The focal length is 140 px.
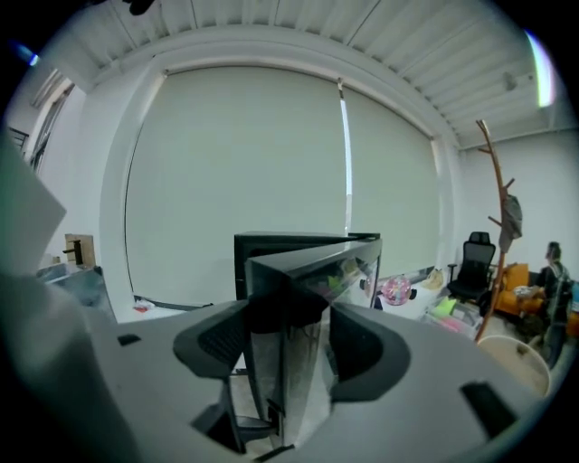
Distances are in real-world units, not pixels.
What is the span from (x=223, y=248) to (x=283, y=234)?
647mm

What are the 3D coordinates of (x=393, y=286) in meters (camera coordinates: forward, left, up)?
(1.025, -0.935, -0.482)

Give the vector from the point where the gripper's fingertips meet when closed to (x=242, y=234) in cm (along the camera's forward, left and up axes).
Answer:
(20.5, 10.6, 5.0)

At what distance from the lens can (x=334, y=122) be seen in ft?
3.060

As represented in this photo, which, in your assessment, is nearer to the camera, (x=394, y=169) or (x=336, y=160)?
(x=336, y=160)

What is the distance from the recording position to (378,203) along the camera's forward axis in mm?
1063

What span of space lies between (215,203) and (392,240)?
1504mm

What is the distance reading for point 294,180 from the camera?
0.896m

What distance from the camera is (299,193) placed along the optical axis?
2.986 ft

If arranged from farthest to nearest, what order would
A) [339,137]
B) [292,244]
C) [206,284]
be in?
[339,137] → [206,284] → [292,244]

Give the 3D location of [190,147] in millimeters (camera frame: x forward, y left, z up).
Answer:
(724, 693, 590)

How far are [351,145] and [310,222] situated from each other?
764mm

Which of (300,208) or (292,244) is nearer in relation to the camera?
(292,244)

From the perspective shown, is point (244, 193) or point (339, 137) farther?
point (339, 137)

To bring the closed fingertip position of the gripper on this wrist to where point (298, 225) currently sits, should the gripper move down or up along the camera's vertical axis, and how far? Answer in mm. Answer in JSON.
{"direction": "up", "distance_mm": 105}

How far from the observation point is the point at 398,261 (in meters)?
1.175

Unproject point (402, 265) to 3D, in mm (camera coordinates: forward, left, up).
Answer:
(1195, -1176, -341)

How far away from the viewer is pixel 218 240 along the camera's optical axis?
816mm

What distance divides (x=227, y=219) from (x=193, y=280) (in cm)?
49.3

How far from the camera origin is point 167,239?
738mm

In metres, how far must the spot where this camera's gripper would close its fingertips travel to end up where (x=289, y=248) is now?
0.221

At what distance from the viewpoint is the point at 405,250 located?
1.192 metres

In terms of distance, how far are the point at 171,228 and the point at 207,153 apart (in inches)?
21.97

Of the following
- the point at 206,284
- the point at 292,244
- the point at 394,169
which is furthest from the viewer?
the point at 394,169

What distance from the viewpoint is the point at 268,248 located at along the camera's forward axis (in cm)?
31.8

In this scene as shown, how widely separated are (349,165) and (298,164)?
43.4cm

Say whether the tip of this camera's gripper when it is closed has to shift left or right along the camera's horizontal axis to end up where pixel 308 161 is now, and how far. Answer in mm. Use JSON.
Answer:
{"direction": "right", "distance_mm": 135}
